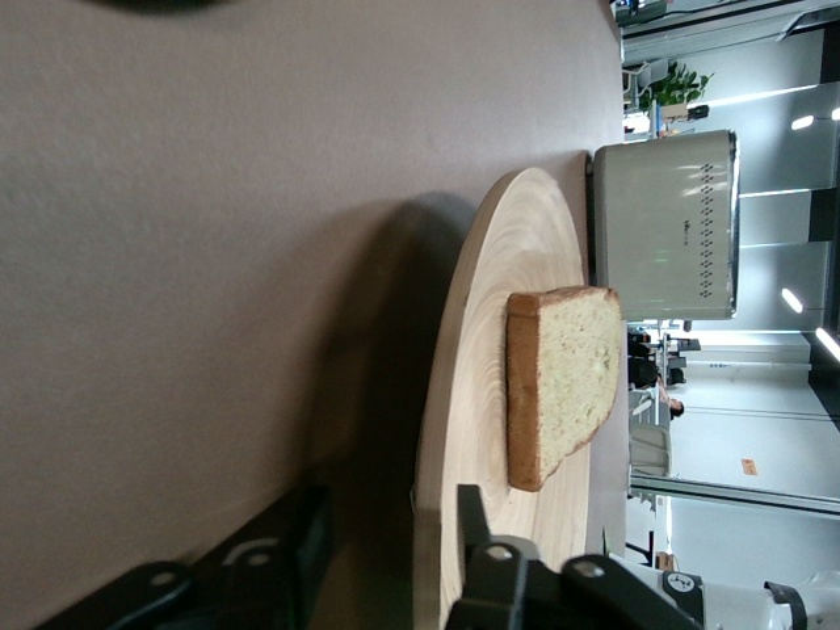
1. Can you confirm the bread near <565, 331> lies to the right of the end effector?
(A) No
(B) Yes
B
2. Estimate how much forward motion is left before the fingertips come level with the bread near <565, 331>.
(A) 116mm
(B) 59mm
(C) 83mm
A
